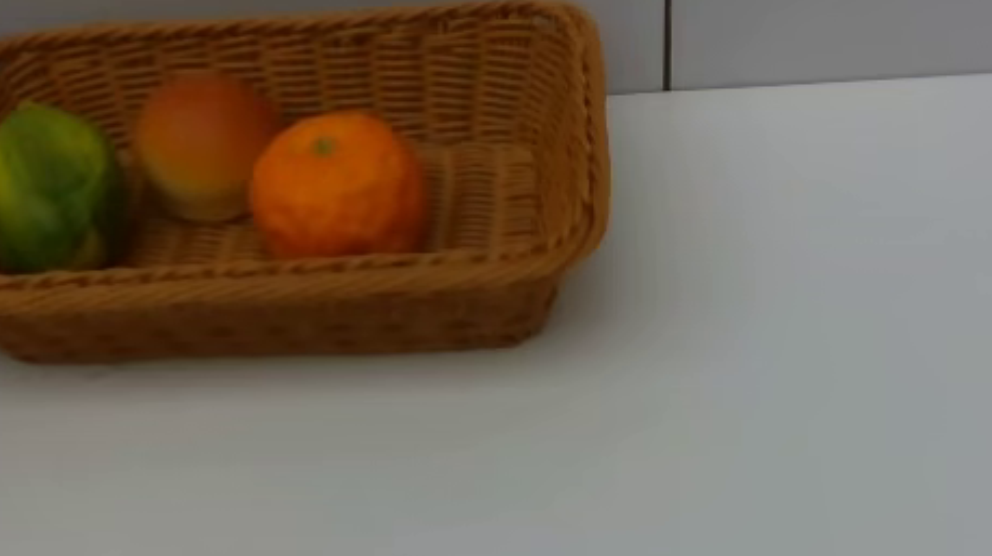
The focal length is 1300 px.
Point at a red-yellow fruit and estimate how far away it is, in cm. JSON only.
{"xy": [200, 135], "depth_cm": 59.0}
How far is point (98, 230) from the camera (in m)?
0.553
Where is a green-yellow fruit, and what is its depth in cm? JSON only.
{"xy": [46, 187], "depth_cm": 53.9}
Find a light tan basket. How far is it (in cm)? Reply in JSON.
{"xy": [269, 306], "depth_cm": 51.0}
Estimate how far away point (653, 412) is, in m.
0.521
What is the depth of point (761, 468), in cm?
49.5
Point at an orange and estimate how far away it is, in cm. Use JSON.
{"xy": [338, 187], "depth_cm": 53.5}
